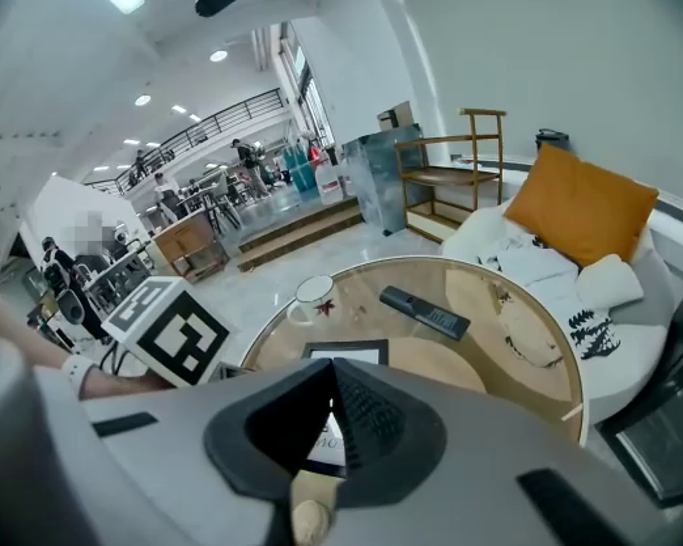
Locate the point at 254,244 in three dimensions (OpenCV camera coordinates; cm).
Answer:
(-98.9, -32.4, 211.8)

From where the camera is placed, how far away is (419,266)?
1.600 feet

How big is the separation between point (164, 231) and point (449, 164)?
2.930m

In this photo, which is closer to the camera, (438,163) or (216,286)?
(438,163)

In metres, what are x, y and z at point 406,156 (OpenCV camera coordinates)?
(0.494, -0.878, 1.323)

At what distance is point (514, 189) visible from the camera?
843 mm

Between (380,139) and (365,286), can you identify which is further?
(380,139)

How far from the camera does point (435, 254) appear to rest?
3.955ft

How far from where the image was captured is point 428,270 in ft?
1.553

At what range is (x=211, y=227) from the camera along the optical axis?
7.227ft

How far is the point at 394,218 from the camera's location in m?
1.536

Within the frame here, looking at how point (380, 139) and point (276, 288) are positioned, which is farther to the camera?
point (276, 288)

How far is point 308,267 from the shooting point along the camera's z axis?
1.593m

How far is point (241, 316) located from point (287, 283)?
1.383ft

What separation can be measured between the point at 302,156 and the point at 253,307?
3019mm

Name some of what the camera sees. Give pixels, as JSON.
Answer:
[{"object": "orange cushion", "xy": [599, 203]}]

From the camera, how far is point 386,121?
143.1cm

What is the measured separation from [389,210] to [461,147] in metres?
0.831
